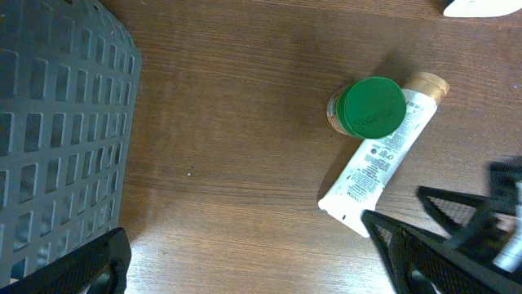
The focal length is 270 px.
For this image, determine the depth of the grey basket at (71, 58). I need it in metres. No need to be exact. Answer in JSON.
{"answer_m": 0.21}
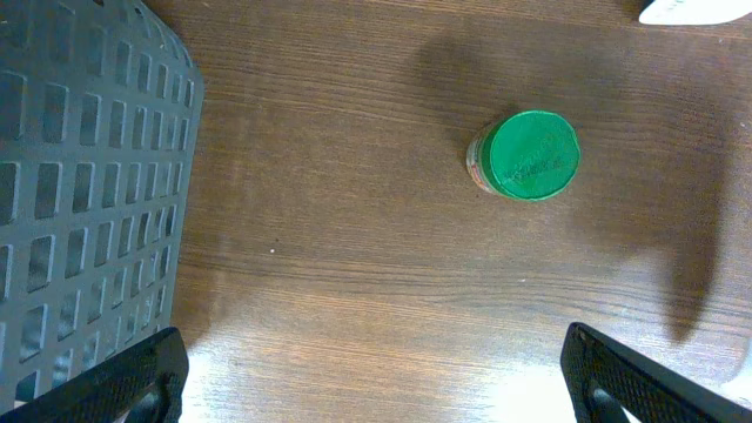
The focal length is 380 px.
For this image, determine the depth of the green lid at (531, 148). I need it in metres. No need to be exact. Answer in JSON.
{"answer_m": 0.28}
